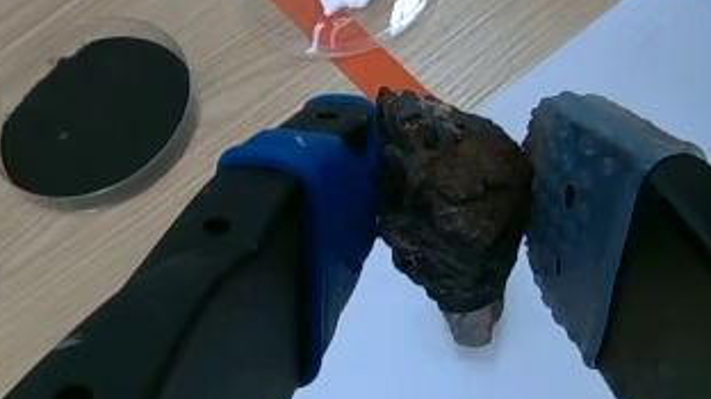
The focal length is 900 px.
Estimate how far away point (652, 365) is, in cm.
11.4
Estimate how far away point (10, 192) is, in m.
0.36
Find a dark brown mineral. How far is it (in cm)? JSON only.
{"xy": [447, 201], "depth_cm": 14.4}
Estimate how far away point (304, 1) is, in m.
0.39
